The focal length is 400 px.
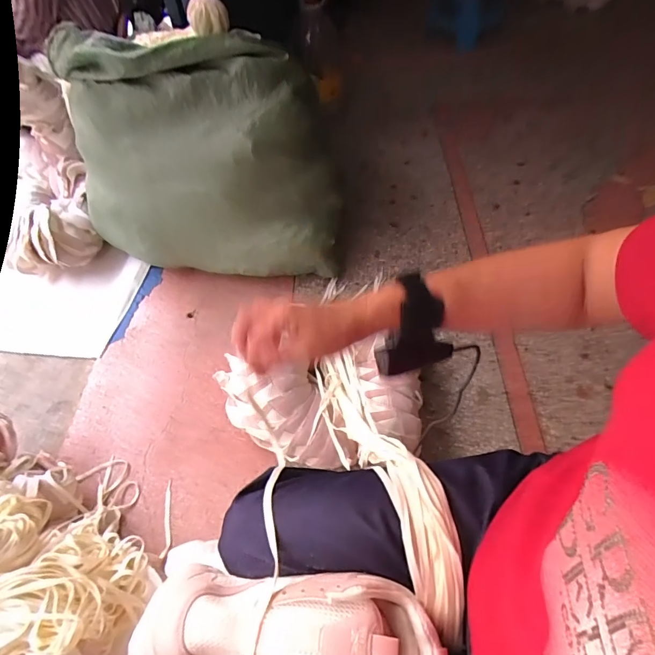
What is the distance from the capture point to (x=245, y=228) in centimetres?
101.8

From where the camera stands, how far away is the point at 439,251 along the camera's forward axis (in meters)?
1.248

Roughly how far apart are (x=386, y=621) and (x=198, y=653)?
16.5 centimetres

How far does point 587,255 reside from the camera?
0.322 m

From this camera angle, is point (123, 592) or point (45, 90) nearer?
point (123, 592)

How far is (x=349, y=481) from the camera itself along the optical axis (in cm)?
44.6

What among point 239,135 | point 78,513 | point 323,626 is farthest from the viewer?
point 239,135

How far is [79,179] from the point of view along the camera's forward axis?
49.05 inches

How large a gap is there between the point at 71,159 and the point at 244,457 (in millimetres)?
1089

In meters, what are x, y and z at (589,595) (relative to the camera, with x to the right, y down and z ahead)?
(0.116, 0.119, 0.177)

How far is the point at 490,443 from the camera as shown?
0.900m

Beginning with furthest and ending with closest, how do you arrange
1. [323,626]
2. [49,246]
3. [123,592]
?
1. [49,246]
2. [123,592]
3. [323,626]

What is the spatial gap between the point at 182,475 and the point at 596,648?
840 mm

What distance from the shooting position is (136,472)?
0.874 metres

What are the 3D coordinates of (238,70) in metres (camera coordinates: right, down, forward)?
(-0.193, -0.553, 0.860)

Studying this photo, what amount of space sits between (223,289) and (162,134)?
0.414m

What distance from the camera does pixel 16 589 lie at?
0.598 metres

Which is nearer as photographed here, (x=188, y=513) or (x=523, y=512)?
(x=523, y=512)

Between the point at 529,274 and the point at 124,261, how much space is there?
1.204 m

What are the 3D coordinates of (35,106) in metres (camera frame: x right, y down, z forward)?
(-0.869, -0.658, 1.188)

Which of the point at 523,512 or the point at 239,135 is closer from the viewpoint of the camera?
the point at 523,512

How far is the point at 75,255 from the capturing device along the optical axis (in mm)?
1169

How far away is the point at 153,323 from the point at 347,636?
97.2 centimetres
